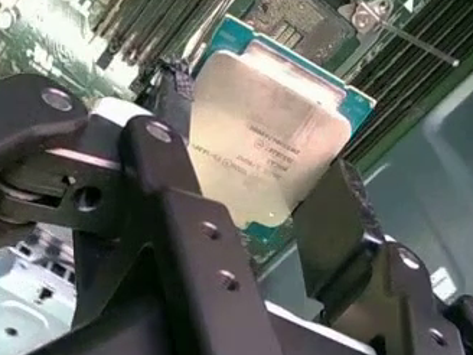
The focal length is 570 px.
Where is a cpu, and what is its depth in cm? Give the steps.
Position in the image: (263, 139)
Edges: (192, 94), (322, 172)
Apparent size = sqrt((322 - 192)**2 + (172 - 94)**2) = 152 px
Real size ~ 4.1 cm
Distance = focal length * real size / apparent size = 570 * 4.1 / 152 = 15.4 cm
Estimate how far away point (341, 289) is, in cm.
13.1
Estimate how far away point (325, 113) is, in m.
0.147
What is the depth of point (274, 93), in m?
0.144
